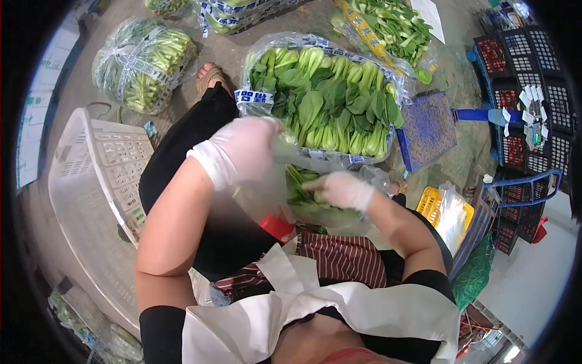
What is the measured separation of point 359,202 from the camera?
36.0 centimetres

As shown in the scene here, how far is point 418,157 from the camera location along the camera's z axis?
0.700m

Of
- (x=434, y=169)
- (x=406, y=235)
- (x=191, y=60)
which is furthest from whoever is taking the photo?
(x=434, y=169)

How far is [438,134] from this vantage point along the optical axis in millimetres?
693

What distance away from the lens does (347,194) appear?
14.50 inches

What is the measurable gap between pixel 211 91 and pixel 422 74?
77.8cm

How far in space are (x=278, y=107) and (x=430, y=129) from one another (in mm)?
676

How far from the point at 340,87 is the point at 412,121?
0.389 meters

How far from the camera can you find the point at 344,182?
38.7 centimetres

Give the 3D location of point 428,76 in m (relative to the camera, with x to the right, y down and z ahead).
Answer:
(0.519, -0.413, 0.535)

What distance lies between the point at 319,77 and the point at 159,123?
61.1 centimetres

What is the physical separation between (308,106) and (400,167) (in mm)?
544

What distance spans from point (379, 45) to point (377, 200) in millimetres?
597

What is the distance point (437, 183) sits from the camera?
0.873m

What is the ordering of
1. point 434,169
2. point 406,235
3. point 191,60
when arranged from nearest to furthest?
point 406,235 < point 191,60 < point 434,169

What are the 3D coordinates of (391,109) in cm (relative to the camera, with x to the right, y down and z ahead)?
(29.6, -22.5, 52.6)

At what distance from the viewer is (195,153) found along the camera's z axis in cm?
18.1

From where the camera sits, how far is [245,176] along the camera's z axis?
210mm

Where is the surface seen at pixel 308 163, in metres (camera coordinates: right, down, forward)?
(0.017, -0.033, 0.407)

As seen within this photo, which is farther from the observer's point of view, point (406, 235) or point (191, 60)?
point (191, 60)

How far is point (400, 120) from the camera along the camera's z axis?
541 millimetres
